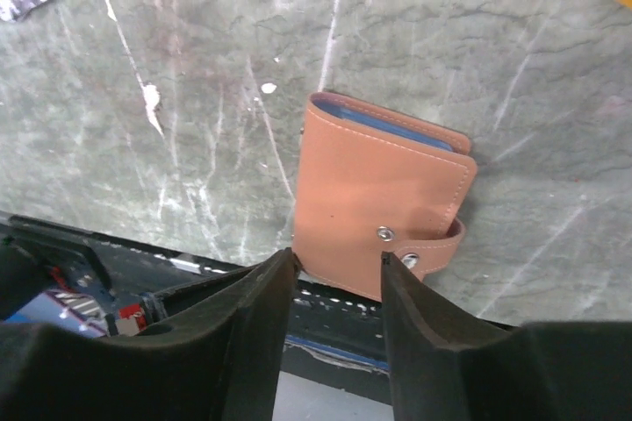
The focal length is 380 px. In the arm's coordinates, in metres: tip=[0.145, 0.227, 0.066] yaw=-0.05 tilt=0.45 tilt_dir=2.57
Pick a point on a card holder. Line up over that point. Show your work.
Card holder: pixel (387, 168)
Spot straight below the gripper: (368, 203)
Gap right in the image ≈ 0.008 m
Gap up in the image ≈ 0.020 m
Image right, in the arm's axes = (cos(yaw), sin(yaw)) = (cos(-0.05), sin(-0.05)) = (0.999, -0.050)
Image up, in the arm's axes = (-sin(yaw), cos(yaw)) = (0.050, 0.999)
Move = gap right * image right + gap up * image up = 0.008 * (0.999, -0.050) + 0.020 * (0.050, 0.999) = (0.009, 0.020) m
Goal = tip + move = (0.145, 0.227) + (0.009, 0.020) = (0.154, 0.247) m
Length of the move = sqrt(0.009^2 + 0.020^2) = 0.022 m
Already lined up (within 0.02 m)? 0.022 >= 0.02, so no
